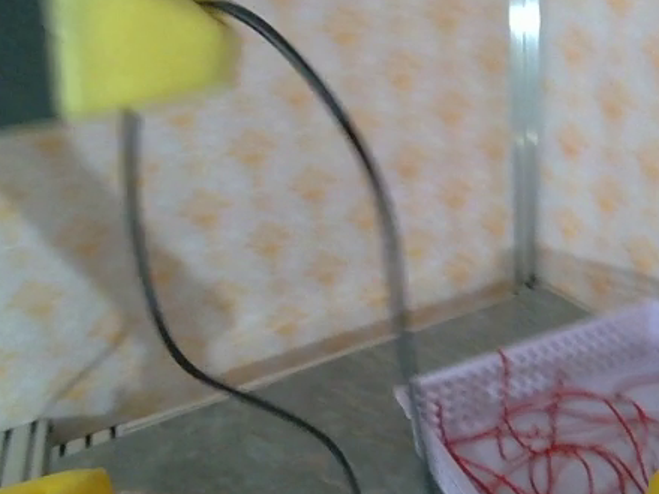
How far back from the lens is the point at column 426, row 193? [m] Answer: The point at column 426, row 193 sits about 0.845 meters away.
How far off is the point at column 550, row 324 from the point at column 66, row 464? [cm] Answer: ~62.5 centimeters
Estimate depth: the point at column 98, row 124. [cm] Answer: It's roughly 67.8 centimeters from the lens.
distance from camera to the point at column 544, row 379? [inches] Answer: Roughly 24.3 inches.
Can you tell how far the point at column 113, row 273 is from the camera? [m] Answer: Somewhere near 0.735 meters.
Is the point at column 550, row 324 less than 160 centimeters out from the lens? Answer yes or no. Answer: Yes.
